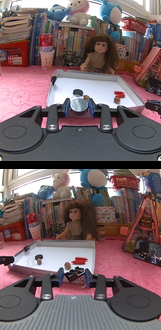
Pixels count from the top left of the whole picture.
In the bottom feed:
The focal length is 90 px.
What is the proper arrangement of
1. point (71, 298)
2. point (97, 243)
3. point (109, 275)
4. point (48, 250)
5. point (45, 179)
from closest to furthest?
point (71, 298) < point (109, 275) < point (48, 250) < point (97, 243) < point (45, 179)

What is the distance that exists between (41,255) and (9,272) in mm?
150

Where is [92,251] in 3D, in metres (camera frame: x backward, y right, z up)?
(-0.388, 0.051, -0.008)

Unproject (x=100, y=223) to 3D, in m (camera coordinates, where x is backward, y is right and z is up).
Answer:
(-0.519, 0.119, 0.150)

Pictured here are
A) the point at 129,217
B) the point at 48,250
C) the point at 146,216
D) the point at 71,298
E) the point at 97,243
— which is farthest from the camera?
the point at 129,217

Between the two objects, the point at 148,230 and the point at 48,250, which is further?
the point at 48,250

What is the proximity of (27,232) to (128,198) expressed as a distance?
28.51 inches

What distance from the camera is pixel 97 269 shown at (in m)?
0.283

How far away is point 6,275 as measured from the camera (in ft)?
0.768

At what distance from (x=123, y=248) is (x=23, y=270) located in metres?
0.396

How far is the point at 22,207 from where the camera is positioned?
0.510 metres

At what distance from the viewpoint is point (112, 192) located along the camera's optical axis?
54.2cm

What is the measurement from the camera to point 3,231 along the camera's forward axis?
562 mm

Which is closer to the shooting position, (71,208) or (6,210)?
(71,208)

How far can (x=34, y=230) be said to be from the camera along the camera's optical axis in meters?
0.501

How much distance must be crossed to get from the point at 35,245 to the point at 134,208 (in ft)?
2.110

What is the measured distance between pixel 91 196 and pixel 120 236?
31.0 cm

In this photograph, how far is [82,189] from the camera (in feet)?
1.668

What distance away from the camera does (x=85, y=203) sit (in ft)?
1.354

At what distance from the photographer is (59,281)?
0.314ft

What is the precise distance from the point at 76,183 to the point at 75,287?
673 millimetres

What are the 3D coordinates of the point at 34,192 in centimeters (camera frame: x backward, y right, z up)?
(-64.9, -40.9, 52.9)

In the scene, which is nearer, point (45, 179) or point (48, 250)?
point (48, 250)
